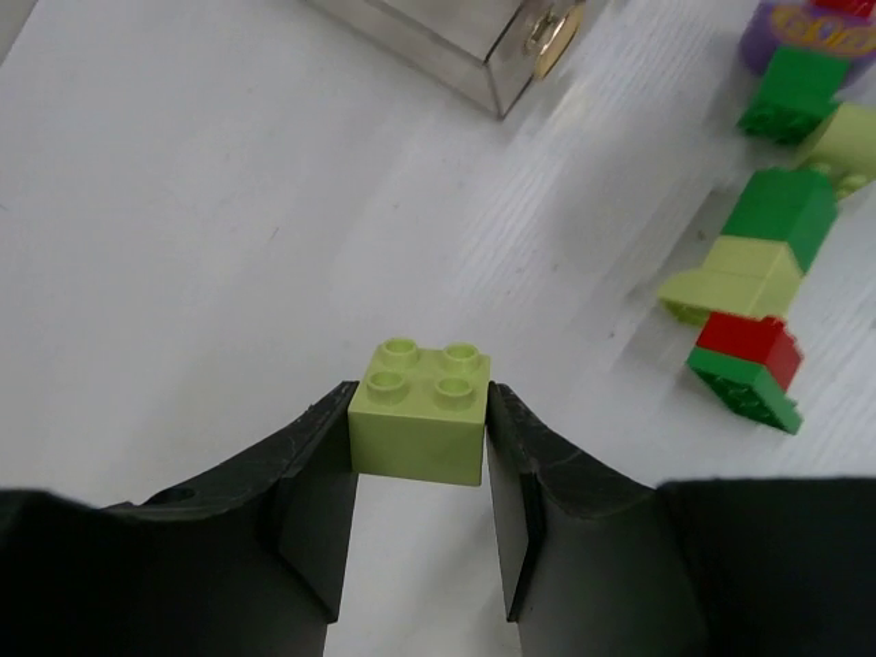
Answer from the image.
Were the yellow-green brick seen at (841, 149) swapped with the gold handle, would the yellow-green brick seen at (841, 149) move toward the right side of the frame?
no
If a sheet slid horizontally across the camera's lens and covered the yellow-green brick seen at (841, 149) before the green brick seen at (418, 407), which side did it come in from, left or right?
right
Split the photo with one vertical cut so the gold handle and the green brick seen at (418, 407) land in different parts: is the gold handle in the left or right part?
right
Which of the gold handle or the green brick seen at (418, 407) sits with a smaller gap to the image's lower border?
the green brick
